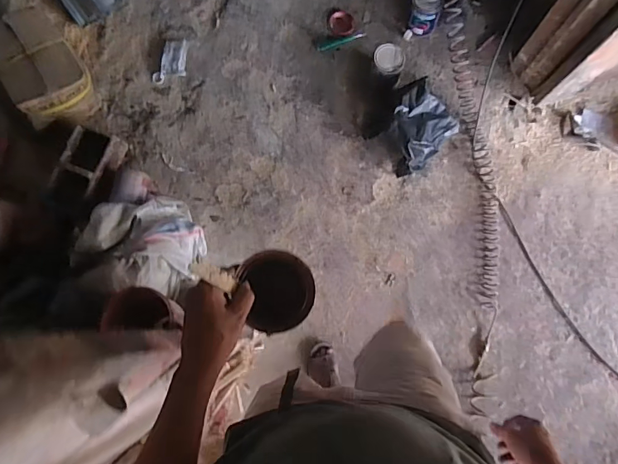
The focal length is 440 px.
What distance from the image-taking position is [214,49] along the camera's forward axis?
5.600 ft

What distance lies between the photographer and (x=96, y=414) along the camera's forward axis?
1.899 ft

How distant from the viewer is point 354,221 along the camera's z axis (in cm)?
159.3

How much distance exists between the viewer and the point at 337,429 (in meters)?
0.38

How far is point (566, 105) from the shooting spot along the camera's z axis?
5.524 ft

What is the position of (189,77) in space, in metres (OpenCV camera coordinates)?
(-0.460, -0.593, 1.687)

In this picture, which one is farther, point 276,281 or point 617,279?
point 617,279

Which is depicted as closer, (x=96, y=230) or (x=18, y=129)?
(x=96, y=230)

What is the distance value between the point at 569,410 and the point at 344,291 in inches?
33.59

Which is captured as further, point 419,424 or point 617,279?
point 617,279

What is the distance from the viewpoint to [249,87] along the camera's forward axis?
5.536ft

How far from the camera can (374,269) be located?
1.57 metres

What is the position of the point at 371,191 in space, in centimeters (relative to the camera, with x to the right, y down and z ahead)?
(22.8, -15.0, 160.5)

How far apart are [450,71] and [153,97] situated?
1.13 meters

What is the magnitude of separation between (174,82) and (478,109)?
45.54 inches

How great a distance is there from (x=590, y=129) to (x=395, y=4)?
0.97 m

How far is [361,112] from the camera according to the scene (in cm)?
162.7

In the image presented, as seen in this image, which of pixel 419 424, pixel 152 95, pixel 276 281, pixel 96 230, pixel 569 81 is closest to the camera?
pixel 419 424

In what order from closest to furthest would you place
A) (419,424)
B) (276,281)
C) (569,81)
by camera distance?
(419,424), (276,281), (569,81)

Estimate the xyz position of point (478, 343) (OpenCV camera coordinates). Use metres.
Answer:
(0.590, 0.390, 1.529)

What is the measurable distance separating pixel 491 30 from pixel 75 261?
171.1 cm

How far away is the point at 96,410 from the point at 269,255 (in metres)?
0.30

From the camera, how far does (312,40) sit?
68.43 inches
